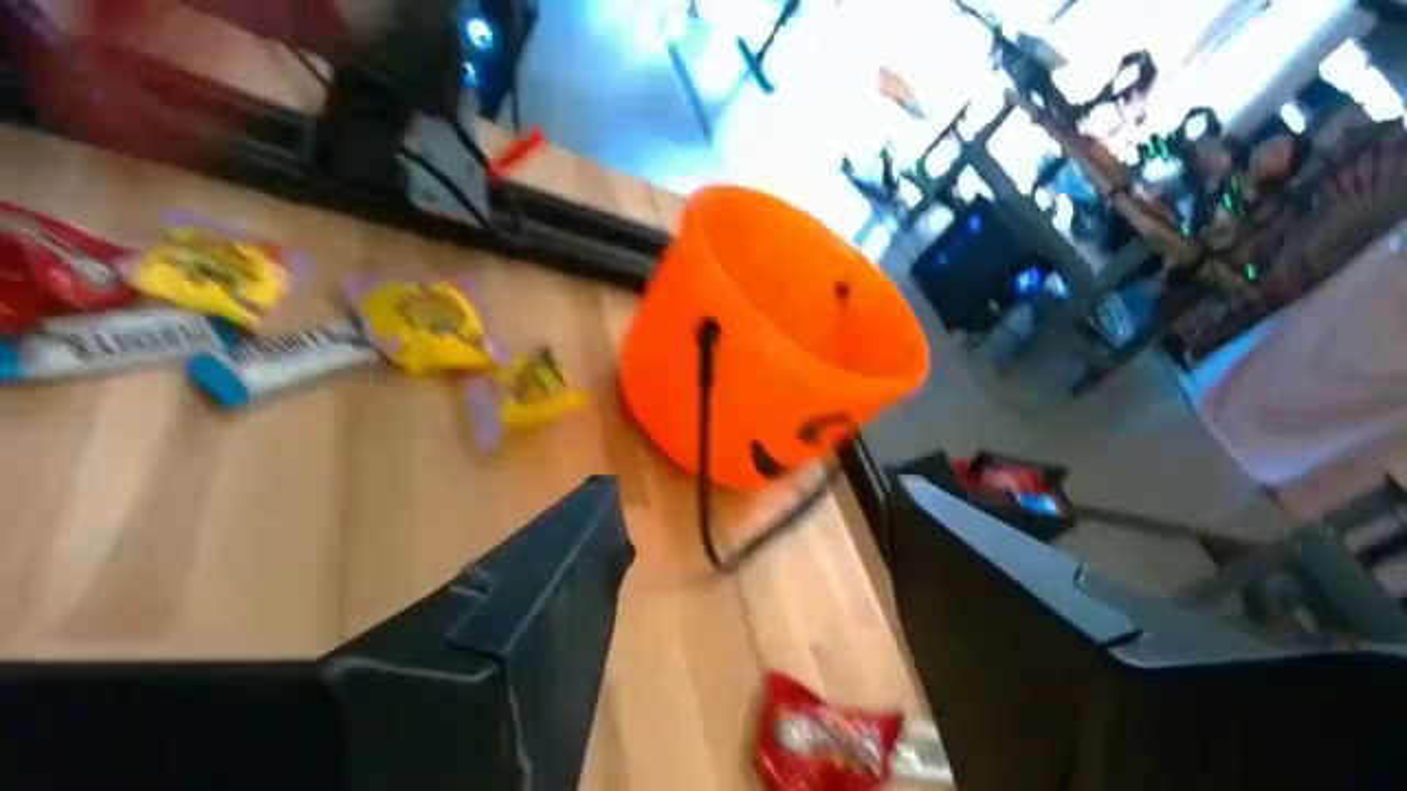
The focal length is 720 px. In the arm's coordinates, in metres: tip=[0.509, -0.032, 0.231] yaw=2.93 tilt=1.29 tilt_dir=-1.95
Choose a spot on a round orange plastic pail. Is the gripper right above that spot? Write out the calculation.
Round orange plastic pail: pixel (770, 330)
Going straight down, the gripper lands: below the image
Gap right in the image ≈ 0.080 m
Gap up in the image ≈ 0.222 m
Image right, in the arm's axes = (cos(yaw), sin(yaw)) = (cos(2.93), sin(2.93)) = (-0.978, 0.210)
Image up, in the arm's axes = (-sin(yaw), cos(yaw)) = (-0.210, -0.978)
Move = gap right × image right + gap up × image up = 0.080 × (-0.978, 0.210) + 0.222 × (-0.210, -0.978) = (-0.125, -0.200) m
New position = tip + move = (0.509, -0.032) + (-0.125, -0.200) = (0.384, -0.232) m
Length of the move = √((-0.125)² + (-0.200)²) = 0.236 m
Lined up (within 0.02 m)? 0.236 ≥ 0.02, so no
